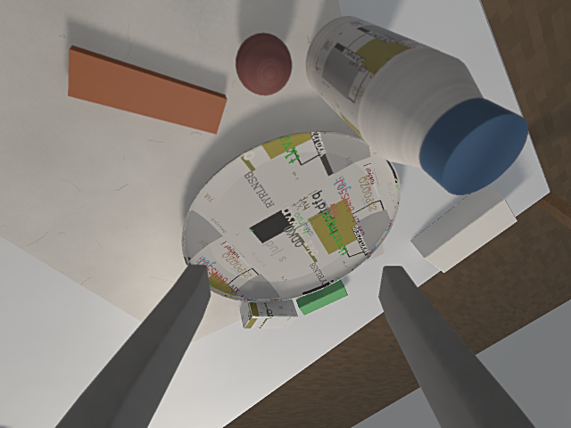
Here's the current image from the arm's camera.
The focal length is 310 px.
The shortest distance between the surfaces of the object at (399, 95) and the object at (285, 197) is 17 mm.
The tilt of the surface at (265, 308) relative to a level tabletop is 90 deg.
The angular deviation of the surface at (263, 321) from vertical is 90 deg.
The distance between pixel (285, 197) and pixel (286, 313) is 139 mm.
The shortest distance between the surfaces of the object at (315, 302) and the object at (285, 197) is 21 mm.
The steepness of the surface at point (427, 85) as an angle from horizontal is 67 deg.
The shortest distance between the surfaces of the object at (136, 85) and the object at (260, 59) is 14 mm.
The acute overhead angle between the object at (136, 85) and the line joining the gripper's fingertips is 25 deg.
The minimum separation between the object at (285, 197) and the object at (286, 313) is 6 mm.
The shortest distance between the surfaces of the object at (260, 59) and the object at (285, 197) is 29 mm.
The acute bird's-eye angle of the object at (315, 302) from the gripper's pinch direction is 18 deg.
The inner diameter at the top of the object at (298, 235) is 181 mm.
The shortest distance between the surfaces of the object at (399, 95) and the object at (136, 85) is 49 mm.
